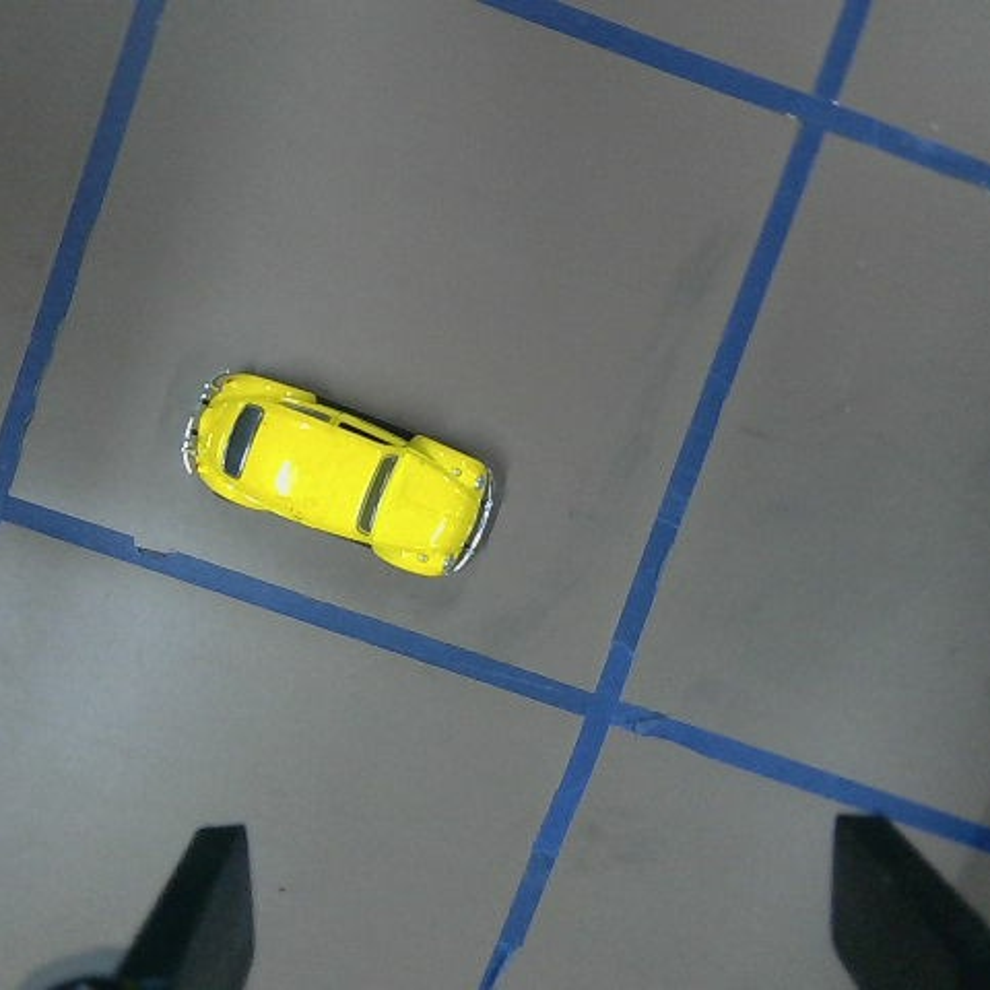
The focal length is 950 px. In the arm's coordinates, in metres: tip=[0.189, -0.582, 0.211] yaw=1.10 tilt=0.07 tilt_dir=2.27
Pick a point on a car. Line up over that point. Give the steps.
Car: pixel (283, 452)
Where the gripper would land: (483, 628)
Error right in the picture: about -0.070 m
Error up in the picture: about 0.069 m
Picture right, in the arm's axes = (cos(yaw), sin(yaw)) = (cos(1.10), sin(1.10)) = (0.454, 0.891)
Picture up, in the arm's axes = (-sin(yaw), cos(yaw)) = (-0.891, 0.454)
Move = error right * picture right + error up * picture up = -0.070 * (0.454, 0.891) + 0.069 * (-0.891, 0.454) = (-0.093, -0.031) m
Target = tip + move = (0.189, -0.582) + (-0.093, -0.031) = (0.096, -0.613) m
Length of the move = sqrt((-0.093)^2 + (-0.031)^2) = 0.098 m
Lined up before the move (within 0.02 m)? 0.098 >= 0.02, so no
